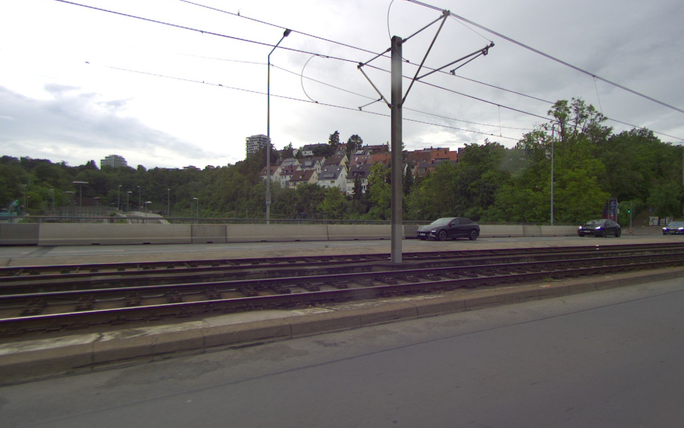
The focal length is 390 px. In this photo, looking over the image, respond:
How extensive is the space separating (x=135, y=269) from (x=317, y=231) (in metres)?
14.3

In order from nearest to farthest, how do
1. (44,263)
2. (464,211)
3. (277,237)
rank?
1. (44,263)
2. (277,237)
3. (464,211)

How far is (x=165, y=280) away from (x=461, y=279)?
20.8 feet

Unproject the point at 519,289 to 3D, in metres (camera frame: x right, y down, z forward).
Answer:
(3.18, 1.31, 7.02)

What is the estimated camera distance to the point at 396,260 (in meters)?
10.7

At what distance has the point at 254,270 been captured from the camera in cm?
889

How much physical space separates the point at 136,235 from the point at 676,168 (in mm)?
87989

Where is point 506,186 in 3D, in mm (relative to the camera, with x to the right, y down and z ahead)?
(20808, -3361, 49485)

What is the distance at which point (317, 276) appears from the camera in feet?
28.3

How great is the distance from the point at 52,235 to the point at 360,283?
47.4ft

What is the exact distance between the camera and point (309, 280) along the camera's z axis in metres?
8.17

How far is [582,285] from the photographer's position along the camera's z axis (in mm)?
8072

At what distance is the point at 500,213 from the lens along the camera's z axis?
1973 inches

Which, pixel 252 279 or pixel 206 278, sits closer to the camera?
pixel 206 278

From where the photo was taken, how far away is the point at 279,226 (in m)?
21.5

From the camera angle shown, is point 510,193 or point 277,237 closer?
point 277,237

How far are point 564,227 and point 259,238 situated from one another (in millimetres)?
30460

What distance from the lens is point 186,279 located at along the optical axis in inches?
319

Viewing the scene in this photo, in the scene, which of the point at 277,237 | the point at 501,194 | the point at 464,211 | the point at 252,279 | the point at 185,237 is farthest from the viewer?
the point at 464,211

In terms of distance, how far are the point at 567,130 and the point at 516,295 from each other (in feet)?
162

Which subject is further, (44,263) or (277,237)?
(277,237)

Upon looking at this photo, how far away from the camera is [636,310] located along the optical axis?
6195 mm

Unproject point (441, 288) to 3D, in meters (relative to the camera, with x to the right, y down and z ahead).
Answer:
(2.04, 1.47, 8.02)
